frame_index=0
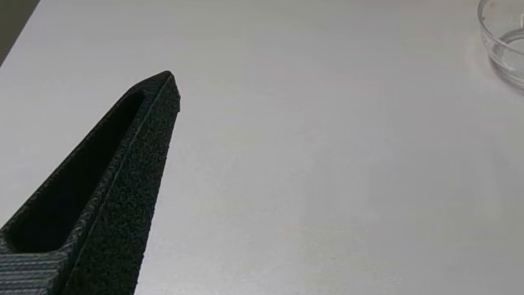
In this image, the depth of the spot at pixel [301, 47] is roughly 42.1 centimetres.
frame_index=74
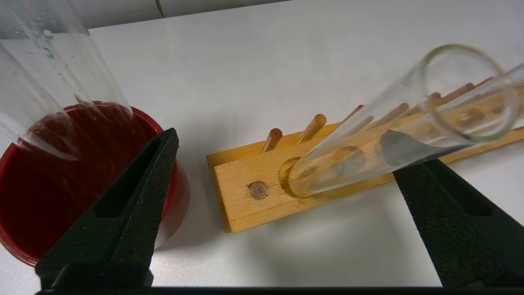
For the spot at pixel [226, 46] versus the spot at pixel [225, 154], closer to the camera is the spot at pixel [225, 154].
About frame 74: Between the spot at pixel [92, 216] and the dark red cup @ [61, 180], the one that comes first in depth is the spot at pixel [92, 216].
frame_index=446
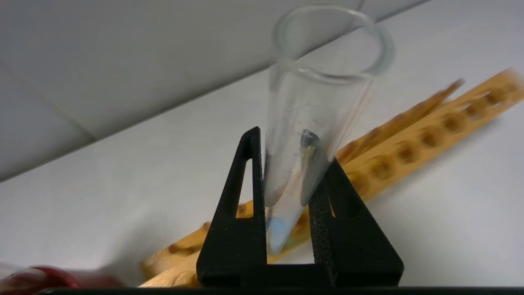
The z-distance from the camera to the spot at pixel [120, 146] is 31.6 centimetres.
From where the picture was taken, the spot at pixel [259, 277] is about 6.2 centimetres away.
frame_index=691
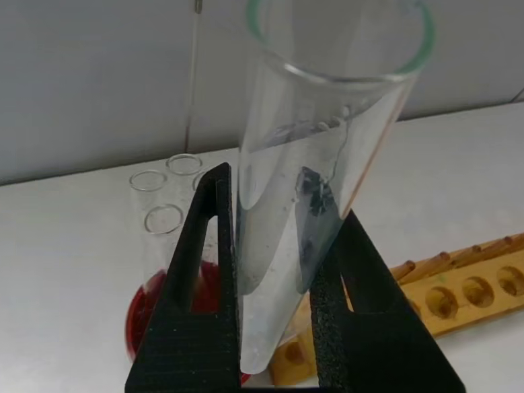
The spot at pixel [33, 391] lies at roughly 29.4 centimetres from the camera.
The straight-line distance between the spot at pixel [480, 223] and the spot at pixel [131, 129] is 34.4 centimetres.
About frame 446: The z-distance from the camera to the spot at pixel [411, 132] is 23.7 centimetres.
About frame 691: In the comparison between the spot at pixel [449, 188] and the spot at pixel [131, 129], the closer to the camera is the spot at pixel [131, 129].
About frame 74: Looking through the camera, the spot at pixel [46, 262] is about 6.2 centimetres away.
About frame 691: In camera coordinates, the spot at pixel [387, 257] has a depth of 40.2 centimetres.
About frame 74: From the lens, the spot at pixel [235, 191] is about 13.1 centimetres away.
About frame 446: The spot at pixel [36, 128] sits 26.8 centimetres from the camera.
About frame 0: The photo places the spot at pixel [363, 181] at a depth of 33.5 centimetres.
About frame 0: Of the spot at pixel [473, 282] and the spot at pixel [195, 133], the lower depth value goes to the spot at pixel [473, 282].
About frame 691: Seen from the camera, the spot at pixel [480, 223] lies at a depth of 44.1 centimetres.
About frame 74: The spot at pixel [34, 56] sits 9.5 centimetres from the camera.
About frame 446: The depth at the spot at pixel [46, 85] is 23.8 centimetres.
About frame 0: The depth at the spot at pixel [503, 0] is 40.7 centimetres.
